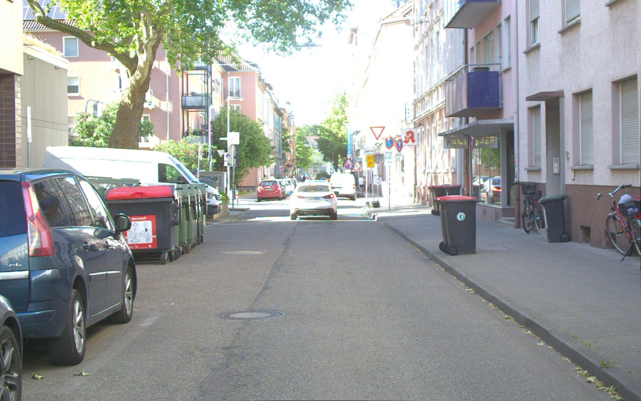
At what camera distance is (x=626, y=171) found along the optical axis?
1897 cm

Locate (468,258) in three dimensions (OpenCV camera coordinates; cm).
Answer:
(264, 108, 2008)

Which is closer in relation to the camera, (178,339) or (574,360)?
(574,360)

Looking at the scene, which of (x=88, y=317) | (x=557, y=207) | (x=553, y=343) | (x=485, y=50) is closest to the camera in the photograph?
(x=88, y=317)

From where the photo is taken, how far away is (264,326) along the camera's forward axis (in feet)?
38.2

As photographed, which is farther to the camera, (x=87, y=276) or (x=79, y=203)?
(x=79, y=203)

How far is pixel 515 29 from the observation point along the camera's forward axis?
98.7 feet

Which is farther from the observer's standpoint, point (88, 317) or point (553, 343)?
point (553, 343)

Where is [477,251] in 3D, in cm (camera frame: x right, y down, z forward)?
(290, 99, 2079)

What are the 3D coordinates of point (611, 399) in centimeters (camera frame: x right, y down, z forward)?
(208, 142, 810)

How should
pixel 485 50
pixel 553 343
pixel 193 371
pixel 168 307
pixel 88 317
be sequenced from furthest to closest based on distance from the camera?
pixel 485 50, pixel 168 307, pixel 553 343, pixel 88 317, pixel 193 371

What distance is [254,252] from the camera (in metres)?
23.3

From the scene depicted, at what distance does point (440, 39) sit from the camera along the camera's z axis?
164 feet

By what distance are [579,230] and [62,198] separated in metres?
14.8

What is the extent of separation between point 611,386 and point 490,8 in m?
24.2

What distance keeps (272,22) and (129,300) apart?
43546mm

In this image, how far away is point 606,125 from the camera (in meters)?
20.3

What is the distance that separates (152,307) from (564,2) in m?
13.5

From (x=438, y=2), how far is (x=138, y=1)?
15492 millimetres

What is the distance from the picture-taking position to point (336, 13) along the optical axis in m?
49.5

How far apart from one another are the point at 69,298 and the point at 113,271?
1.70 metres

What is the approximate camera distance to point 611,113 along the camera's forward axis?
20.0 m

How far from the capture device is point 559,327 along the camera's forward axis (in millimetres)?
11002
